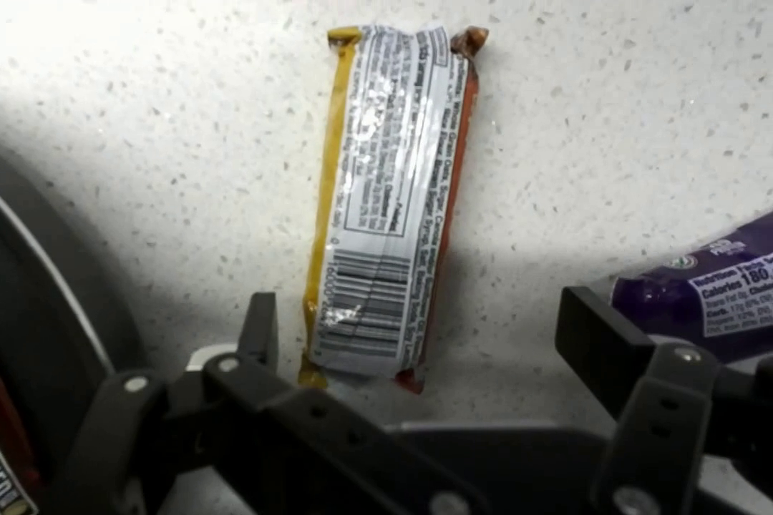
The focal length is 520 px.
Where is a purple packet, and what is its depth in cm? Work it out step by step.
Pixel: (698, 301)
Edges: (689, 253), (736, 360)
Span in pixels = sqrt((736 - 689)^2 + (360 - 253)^2) = 117 px
True span ≈ 3.6 cm
Depth = focal length * true span / span in pixels = 520 * 3.6 / 117 = 16.0 cm
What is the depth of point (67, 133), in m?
0.18
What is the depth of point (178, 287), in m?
0.18
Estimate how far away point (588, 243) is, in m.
0.18
